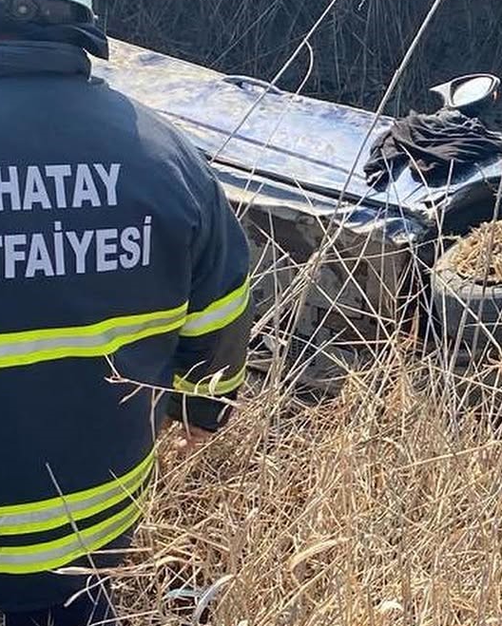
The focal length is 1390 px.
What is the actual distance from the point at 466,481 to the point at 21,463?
2.69 ft

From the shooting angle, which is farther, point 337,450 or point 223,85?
point 223,85

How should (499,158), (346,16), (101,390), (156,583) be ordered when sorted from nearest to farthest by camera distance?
(101,390) < (156,583) < (499,158) < (346,16)

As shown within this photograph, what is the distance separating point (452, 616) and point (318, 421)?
3.57ft

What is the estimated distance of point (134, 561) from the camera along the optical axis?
306cm

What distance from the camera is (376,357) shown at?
3155 millimetres

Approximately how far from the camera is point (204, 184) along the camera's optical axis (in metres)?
2.65

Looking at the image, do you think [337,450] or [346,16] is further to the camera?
[346,16]

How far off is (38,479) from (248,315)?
60 cm

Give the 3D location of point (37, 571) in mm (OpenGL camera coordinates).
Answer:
(-397, -481, -2561)

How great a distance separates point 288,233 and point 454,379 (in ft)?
2.66

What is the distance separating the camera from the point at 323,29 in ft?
23.8

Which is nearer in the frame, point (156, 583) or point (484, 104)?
point (156, 583)

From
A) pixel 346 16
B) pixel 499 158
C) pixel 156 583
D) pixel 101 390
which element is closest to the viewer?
pixel 101 390

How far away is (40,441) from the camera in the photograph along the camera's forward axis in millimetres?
2493

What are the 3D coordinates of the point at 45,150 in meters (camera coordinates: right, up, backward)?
(-0.35, 0.28, -2.40)

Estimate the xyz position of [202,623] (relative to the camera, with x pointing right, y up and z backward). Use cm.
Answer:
(-10, -63, -279)

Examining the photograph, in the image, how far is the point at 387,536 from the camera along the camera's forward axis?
2.64m

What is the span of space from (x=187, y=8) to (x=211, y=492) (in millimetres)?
4656

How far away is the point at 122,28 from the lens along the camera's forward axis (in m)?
7.39

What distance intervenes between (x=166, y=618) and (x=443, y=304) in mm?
1132

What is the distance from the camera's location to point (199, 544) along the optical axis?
3.03 meters

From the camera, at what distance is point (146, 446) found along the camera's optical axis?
2715 mm
